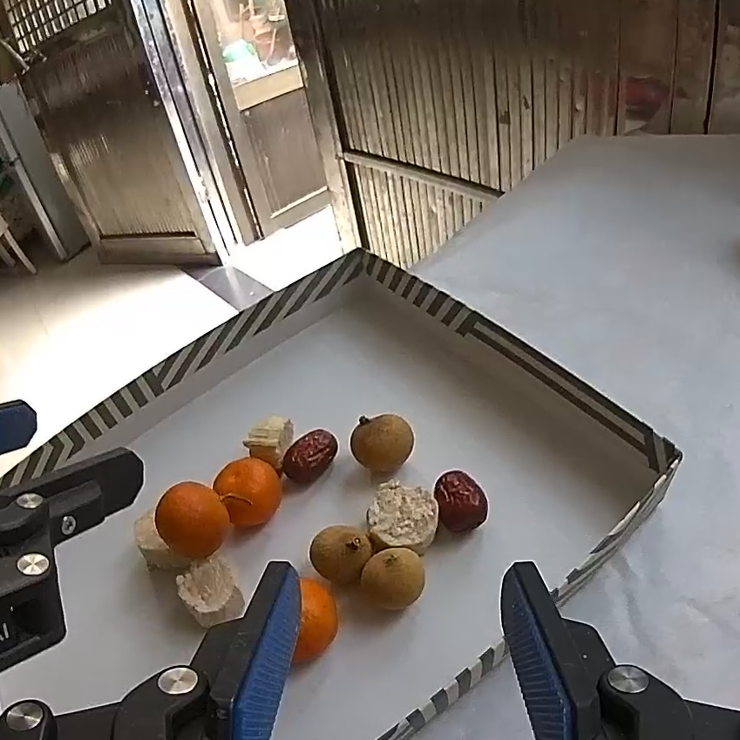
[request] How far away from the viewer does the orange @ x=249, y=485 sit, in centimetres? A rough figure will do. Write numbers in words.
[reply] twenty-three centimetres
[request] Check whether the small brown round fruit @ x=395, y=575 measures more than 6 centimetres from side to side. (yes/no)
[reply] no
